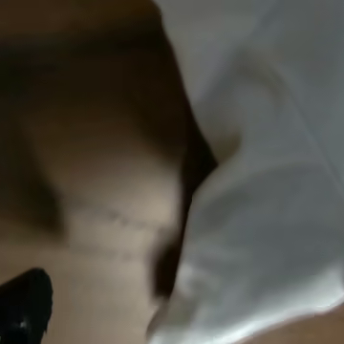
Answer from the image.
Question: Is the white T-shirt @ (315,143) on the left or right of the gripper as seen in the photo? Use a full sentence.
Answer: To line up with the white T-shirt @ (315,143), the gripper must shift right.

Question: Say the depth of the white T-shirt @ (315,143). Round it. Use a full sentence.
Answer: The white T-shirt @ (315,143) is at a depth of 10 cm.

Question: In the wrist camera, up or down from the end effector centerline, how far is the white T-shirt @ (315,143)? Round it. Use a full sentence.
Answer: According to the wrist camera, the white T-shirt @ (315,143) sits relative to the claw's center line at 4 cm up.

